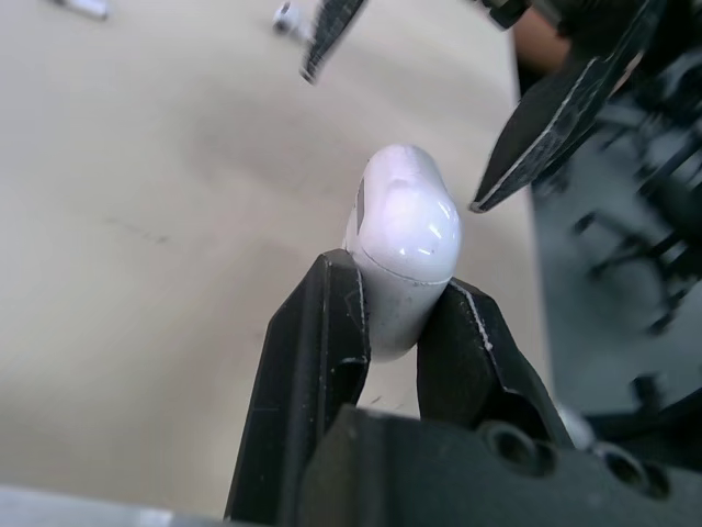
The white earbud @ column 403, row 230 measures 2.0 centimeters across.
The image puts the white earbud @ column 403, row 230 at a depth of 7.4 centimeters.
